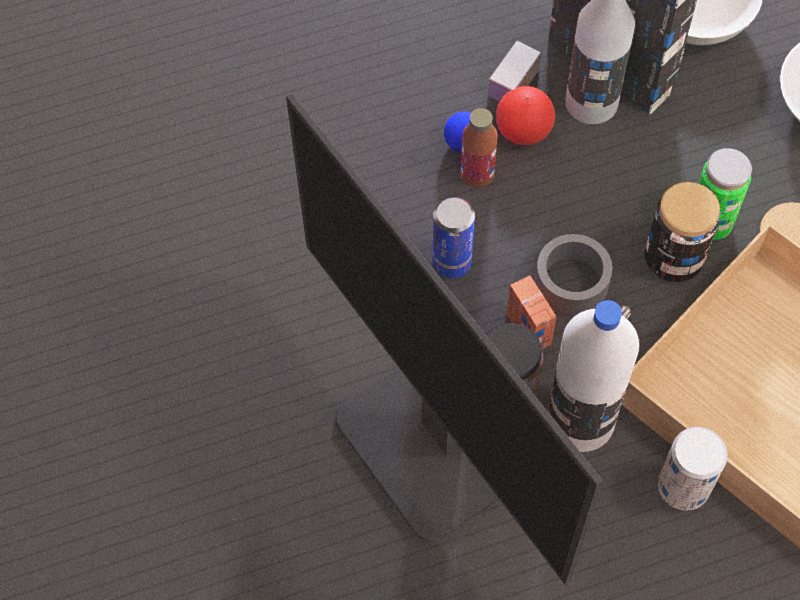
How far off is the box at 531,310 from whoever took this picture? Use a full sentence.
The box at 531,310 sits 6.2ft from the camera.
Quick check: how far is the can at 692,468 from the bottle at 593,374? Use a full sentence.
The actual distance between the can at 692,468 and the bottle at 593,374 is close to 0.6ft.
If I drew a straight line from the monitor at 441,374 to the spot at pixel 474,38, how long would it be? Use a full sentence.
Measured point to point, the monitor at 441,374 and the spot at pixel 474,38 are 2.4ft apart.
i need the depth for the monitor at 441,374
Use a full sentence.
In this image, the depth of the monitor at 441,374 is roughly 5.4ft.
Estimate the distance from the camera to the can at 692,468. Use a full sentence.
The z-distance from the camera to the can at 692,468 is 5.7ft.
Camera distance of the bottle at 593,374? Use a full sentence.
Looking through the camera, the bottle at 593,374 is about 5.5ft away.
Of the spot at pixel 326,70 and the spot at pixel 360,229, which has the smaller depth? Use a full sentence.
Weighing the spot at pixel 326,70 against the spot at pixel 360,229 for camera distance, the nearer is the spot at pixel 360,229.
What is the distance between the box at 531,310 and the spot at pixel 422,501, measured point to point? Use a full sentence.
Going straight from the box at 531,310 to the spot at pixel 422,501 covers 0.9ft.
